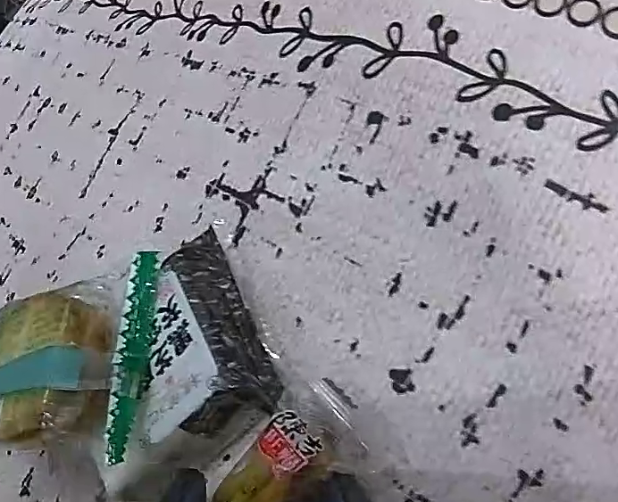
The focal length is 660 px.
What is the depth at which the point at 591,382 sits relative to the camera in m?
0.14

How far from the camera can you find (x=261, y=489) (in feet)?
0.43

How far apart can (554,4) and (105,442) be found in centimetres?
17.6

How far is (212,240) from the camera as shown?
20.4 centimetres

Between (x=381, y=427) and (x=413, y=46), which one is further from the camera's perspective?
(x=413, y=46)

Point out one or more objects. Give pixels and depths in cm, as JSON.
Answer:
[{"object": "biscuit bag", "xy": [47, 367], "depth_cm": 17.5}, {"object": "black-speckled wrapped block", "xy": [217, 327], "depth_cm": 17.4}]

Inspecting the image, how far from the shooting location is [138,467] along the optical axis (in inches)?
6.50

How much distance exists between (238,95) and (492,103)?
10.1cm

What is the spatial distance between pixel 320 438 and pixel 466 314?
51 millimetres

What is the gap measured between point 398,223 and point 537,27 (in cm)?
7.1

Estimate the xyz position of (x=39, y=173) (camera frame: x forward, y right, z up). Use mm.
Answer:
(309, -132, 41)

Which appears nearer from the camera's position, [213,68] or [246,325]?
[246,325]

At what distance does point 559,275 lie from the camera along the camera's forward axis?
0.15m

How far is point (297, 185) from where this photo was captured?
20.7cm

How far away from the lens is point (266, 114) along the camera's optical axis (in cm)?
22.6

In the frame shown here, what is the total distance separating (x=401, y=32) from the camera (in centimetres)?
20.0

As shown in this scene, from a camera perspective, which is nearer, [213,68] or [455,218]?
[455,218]

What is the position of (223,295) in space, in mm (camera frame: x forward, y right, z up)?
(186, -24, -12)
